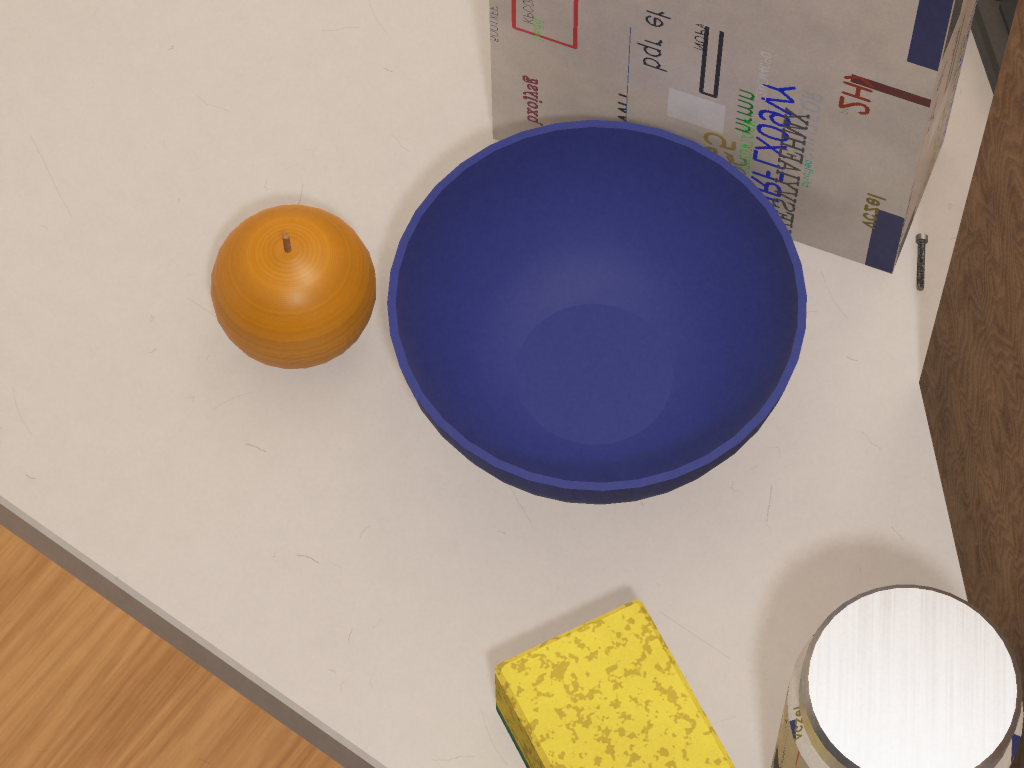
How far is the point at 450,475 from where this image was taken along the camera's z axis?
1.06m

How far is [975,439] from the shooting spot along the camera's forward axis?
98.9 cm

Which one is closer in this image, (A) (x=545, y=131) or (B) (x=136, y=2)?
(A) (x=545, y=131)

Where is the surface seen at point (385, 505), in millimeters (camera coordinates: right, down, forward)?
(-45, 44, 1056)

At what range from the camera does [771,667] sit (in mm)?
1027

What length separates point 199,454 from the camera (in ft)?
3.50

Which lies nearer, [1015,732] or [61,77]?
[1015,732]

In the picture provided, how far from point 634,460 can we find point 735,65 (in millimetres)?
147

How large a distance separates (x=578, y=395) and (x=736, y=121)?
0.377 ft

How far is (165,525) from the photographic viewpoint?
1.05 metres

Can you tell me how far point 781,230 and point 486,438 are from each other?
0.13 m

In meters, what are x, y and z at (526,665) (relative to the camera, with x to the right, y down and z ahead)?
(0.005, 0.094, 0.986)

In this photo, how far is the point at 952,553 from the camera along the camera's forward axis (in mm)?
1045

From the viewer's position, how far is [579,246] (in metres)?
1.09

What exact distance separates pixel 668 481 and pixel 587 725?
87 mm

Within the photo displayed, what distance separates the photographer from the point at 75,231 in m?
1.11

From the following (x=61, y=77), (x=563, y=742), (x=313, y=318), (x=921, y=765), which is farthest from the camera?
(x=61, y=77)
